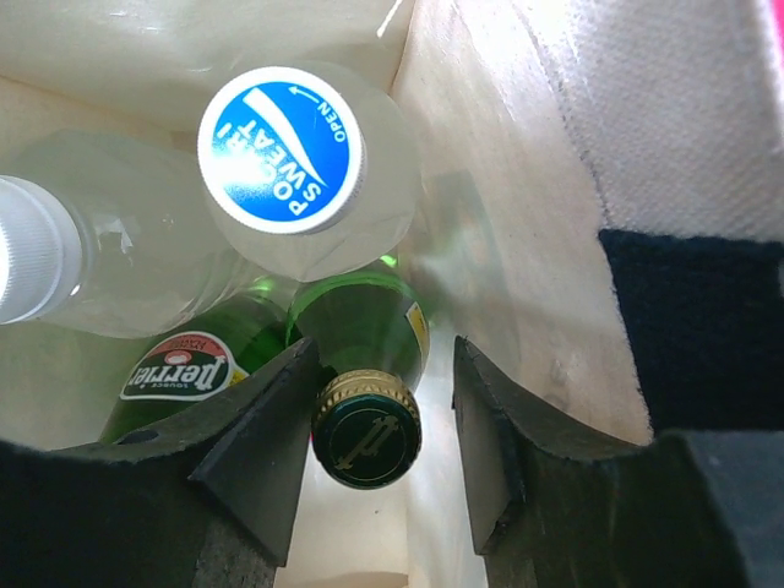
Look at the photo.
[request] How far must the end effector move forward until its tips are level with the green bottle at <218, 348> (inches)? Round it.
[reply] 1 inch
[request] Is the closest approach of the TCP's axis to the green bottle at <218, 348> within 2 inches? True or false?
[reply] False
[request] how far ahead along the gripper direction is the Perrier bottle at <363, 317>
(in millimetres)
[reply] 22 millimetres
